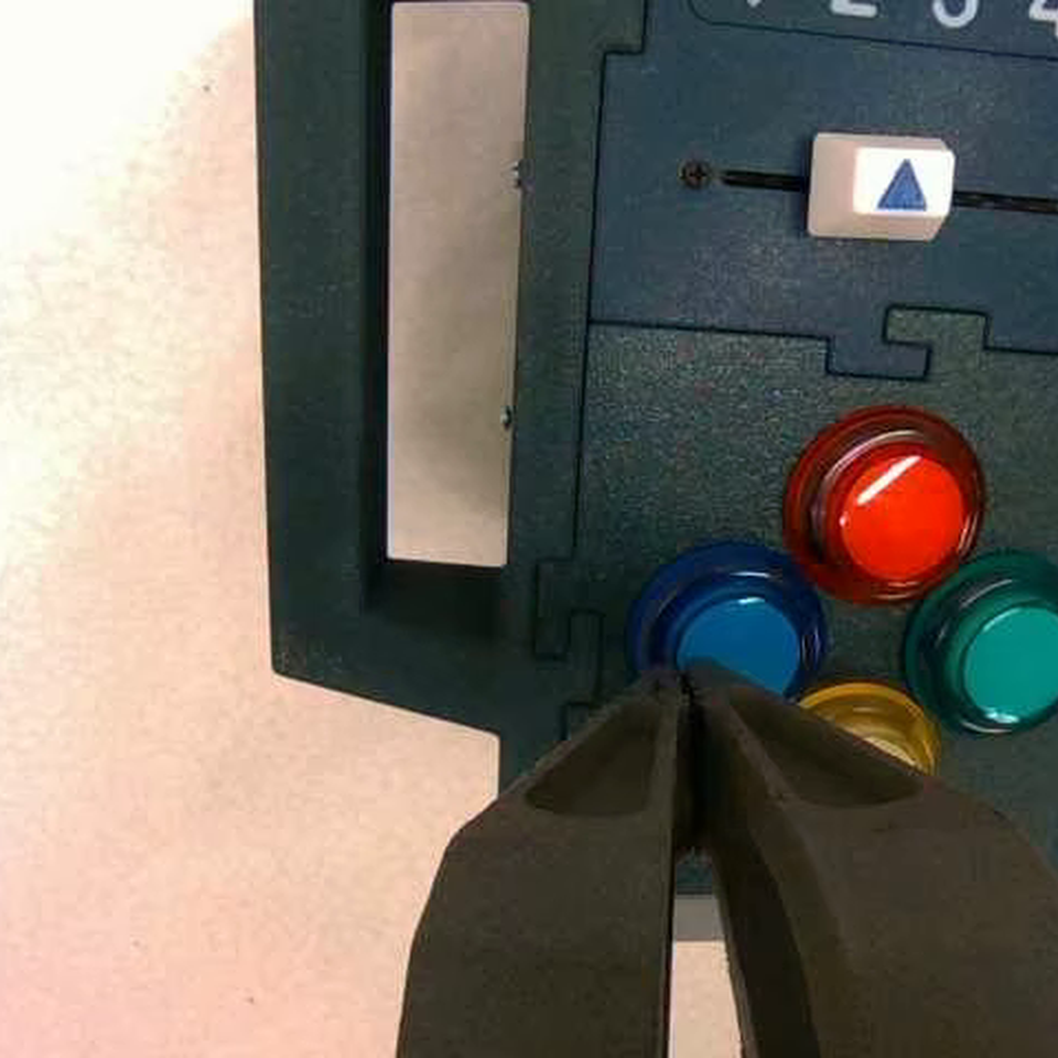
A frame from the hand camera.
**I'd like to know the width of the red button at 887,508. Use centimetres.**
3.2

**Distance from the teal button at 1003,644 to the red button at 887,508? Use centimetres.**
3.2

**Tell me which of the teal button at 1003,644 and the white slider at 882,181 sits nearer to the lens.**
white slider

